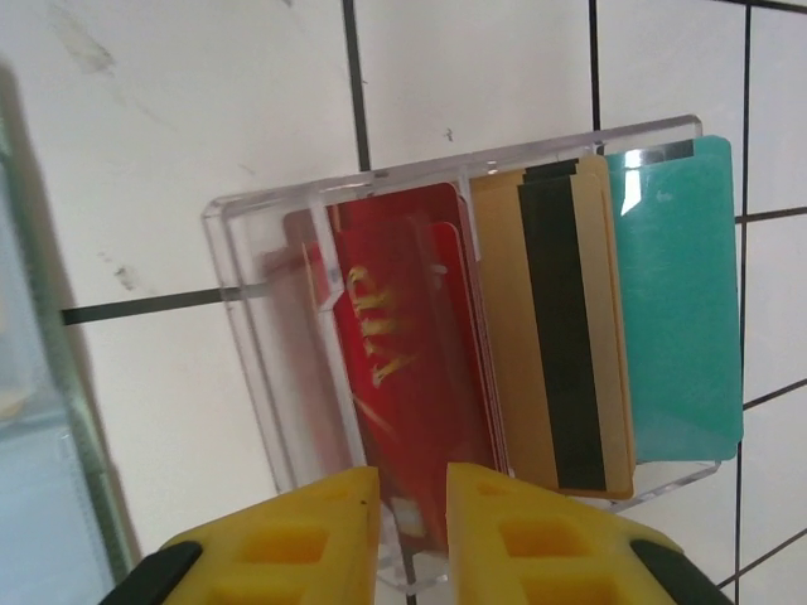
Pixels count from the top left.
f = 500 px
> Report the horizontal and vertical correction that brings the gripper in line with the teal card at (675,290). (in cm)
6.9 centimetres right; 1.9 centimetres up
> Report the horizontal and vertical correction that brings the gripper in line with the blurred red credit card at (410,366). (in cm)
0.0 centimetres left; 0.6 centimetres up
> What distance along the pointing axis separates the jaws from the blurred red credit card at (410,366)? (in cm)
3.4 centimetres
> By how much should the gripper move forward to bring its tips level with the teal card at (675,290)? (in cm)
5.0 centimetres
